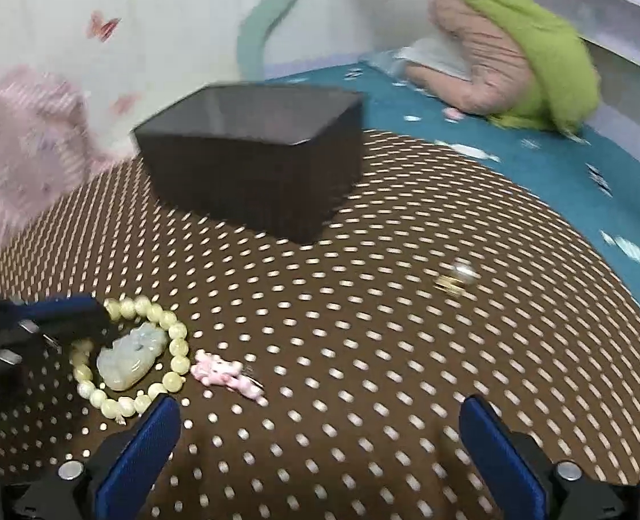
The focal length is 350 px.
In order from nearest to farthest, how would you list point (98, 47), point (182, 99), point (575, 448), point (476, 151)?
point (575, 448), point (182, 99), point (476, 151), point (98, 47)

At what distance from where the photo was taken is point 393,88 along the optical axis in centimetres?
122.6

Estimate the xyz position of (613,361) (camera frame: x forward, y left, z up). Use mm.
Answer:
(140, -164, -51)

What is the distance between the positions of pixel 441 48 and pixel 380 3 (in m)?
0.472

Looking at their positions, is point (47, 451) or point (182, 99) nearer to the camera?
point (47, 451)

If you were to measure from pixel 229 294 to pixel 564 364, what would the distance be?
18.6cm

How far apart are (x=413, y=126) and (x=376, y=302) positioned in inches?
36.85

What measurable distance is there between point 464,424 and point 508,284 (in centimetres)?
11.3

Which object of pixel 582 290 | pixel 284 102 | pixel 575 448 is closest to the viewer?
pixel 575 448

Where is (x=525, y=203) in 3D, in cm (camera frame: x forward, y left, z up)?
(23.9, -15.9, 4.7)

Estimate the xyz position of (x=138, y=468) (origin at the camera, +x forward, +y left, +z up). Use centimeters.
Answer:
(7.2, 4.9, -5.4)

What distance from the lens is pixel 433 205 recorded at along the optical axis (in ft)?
0.781

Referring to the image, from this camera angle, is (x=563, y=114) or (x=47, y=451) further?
(x=563, y=114)

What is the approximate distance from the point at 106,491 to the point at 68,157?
3.607ft

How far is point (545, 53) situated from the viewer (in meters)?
0.806

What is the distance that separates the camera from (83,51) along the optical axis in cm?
92.3

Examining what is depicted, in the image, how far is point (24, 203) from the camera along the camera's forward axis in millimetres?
667

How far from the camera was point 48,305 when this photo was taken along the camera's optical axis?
131mm

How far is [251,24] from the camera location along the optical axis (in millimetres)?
1160

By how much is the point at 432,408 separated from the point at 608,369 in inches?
4.30

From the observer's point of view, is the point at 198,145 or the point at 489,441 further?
the point at 198,145

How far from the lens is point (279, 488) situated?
117mm

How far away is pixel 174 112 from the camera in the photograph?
0.765 ft
